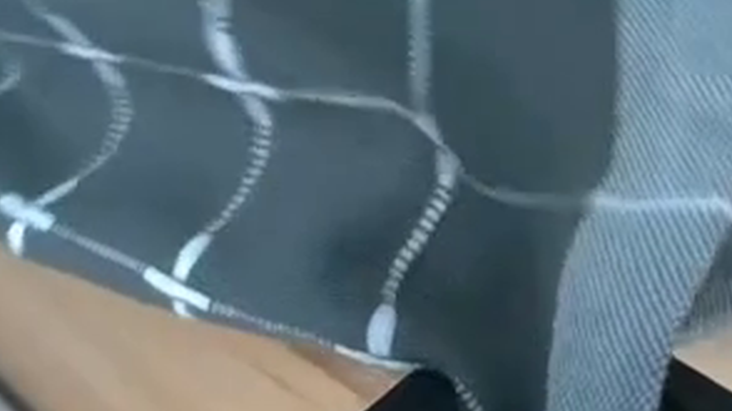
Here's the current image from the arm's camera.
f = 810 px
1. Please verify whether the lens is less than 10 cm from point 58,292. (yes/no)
No.
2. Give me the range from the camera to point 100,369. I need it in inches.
8.2 in, roughly.
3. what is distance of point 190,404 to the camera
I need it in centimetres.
Its depth is about 19.4 cm.
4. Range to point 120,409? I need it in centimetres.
Depth: 21.0 cm.
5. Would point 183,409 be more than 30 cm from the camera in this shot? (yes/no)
No.
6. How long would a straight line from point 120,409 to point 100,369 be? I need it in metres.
Estimated: 0.011 m.
